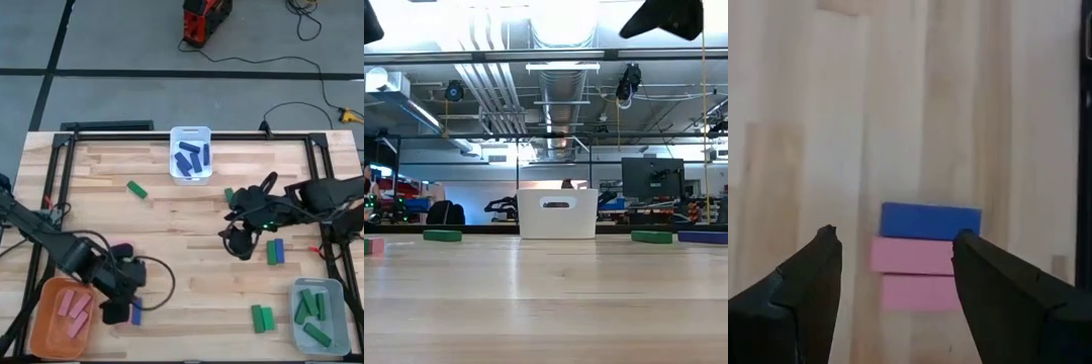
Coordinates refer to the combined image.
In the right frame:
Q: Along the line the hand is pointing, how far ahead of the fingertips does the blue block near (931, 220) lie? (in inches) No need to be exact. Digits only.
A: 5
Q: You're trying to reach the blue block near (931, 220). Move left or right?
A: right
